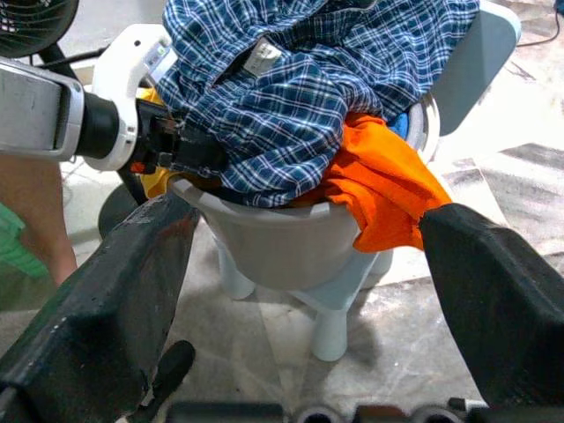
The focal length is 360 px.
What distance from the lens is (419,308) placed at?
0.855m

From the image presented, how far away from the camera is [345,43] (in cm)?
43.1

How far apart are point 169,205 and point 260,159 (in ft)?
0.787

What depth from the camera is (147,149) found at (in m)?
0.293

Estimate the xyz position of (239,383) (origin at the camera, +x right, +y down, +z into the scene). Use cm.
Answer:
(-9.0, 38.3, 78.1)

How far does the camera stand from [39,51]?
21.56 inches

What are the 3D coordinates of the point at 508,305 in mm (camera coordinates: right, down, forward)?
(42, 18, 66)

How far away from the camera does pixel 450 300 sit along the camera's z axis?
8.9 centimetres

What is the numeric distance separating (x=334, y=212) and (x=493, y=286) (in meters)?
0.274

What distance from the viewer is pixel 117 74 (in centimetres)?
27.6

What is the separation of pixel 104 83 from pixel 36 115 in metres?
0.067

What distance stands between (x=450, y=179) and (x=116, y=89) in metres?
1.022

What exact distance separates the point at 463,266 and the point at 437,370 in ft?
2.725

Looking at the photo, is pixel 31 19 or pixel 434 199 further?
pixel 31 19

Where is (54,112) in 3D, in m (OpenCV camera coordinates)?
(-0.146, -0.061, 0.232)

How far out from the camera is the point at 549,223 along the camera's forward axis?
3.213 feet

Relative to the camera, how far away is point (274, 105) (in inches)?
13.53

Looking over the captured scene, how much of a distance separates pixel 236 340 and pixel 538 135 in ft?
3.682

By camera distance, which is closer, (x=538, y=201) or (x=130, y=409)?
(x=130, y=409)

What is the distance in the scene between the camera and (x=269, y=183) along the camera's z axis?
1.039ft

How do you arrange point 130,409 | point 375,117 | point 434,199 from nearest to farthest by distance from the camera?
point 130,409
point 434,199
point 375,117

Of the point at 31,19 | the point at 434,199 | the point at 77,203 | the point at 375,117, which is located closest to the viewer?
the point at 434,199

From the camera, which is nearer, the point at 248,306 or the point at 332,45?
the point at 332,45
